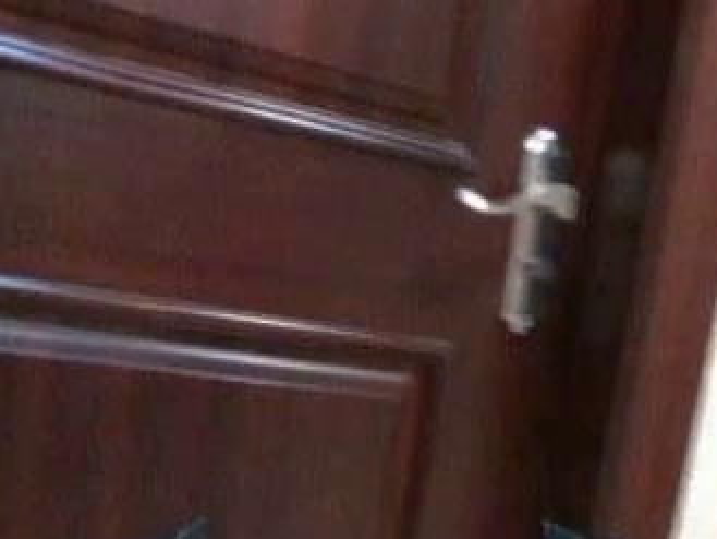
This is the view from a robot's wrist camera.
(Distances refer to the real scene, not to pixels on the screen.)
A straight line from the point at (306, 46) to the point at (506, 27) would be 18.7cm long.
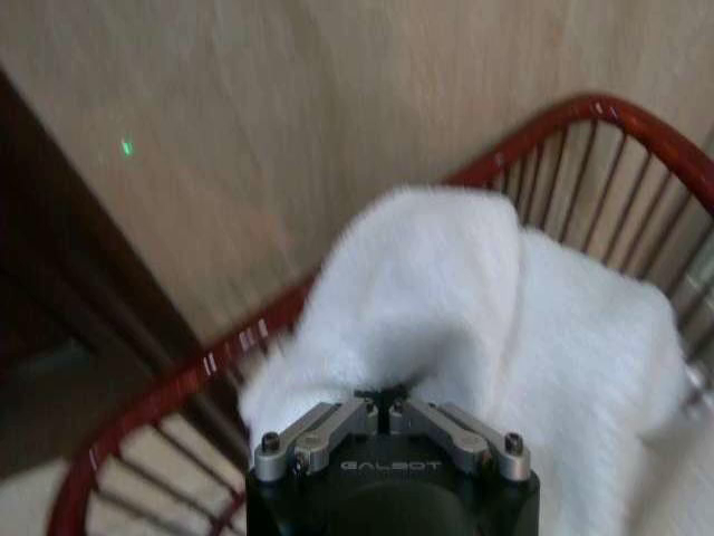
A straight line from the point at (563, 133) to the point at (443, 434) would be 20.3cm long.
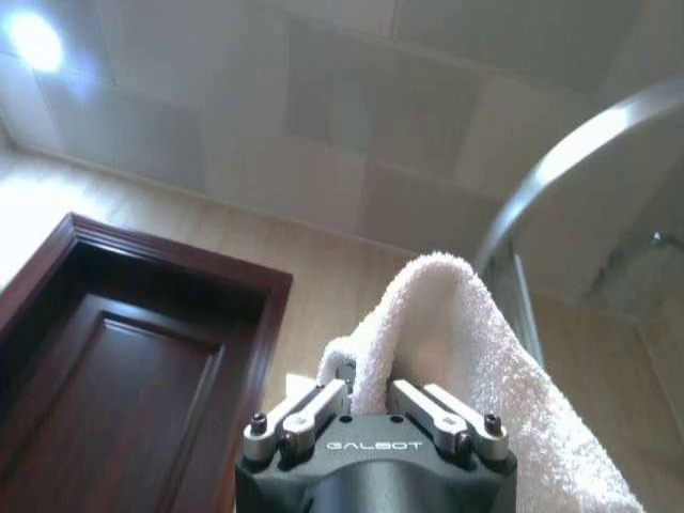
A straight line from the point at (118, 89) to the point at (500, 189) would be 134.3cm long.
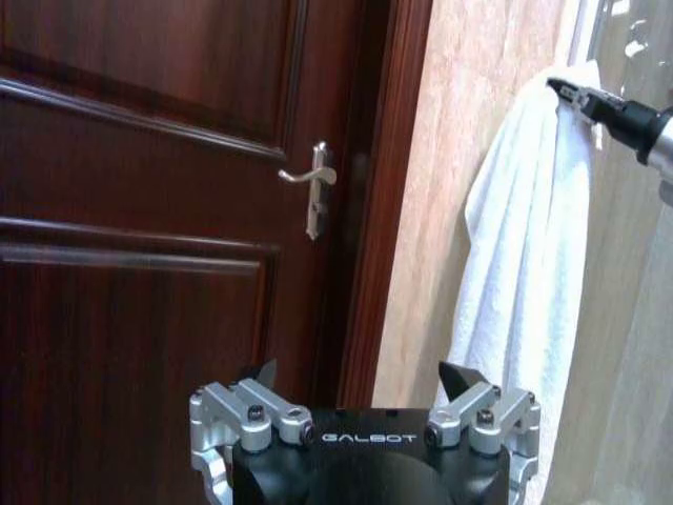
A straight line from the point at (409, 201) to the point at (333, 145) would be 17.6cm long.
